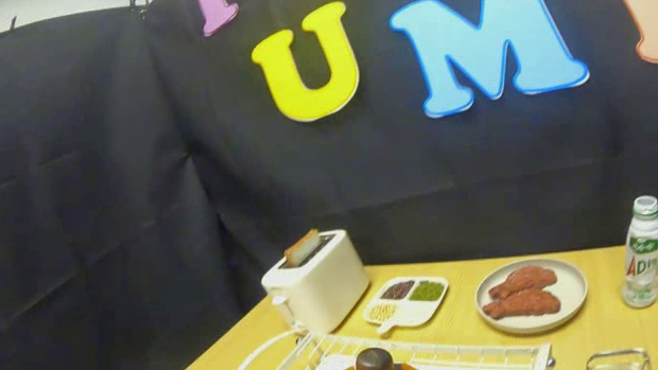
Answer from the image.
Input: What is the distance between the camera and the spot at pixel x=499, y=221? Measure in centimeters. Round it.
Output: around 68 cm
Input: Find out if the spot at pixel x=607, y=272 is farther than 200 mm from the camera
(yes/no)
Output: yes
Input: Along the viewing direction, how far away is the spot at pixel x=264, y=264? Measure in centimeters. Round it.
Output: around 113 cm
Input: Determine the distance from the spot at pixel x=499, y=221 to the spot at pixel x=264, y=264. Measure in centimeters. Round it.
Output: around 77 cm
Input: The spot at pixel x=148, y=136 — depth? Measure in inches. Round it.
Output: around 41 in
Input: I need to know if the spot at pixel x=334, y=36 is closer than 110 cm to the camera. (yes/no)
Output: yes
